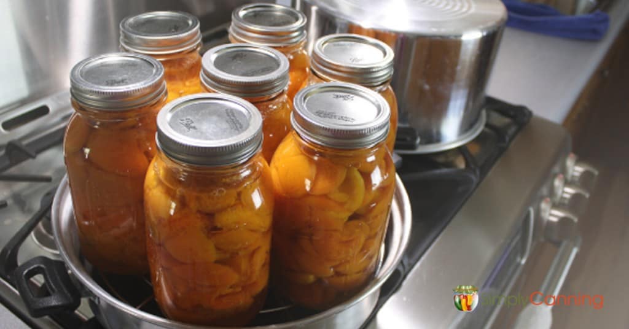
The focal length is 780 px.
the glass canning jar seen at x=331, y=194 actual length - 0.18 meters
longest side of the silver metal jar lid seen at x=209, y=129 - 0.07 meters
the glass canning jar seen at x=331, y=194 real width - 0.09 meters
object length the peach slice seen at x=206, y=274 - 0.05 meters
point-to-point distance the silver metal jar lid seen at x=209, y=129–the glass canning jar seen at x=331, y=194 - 0.11 meters
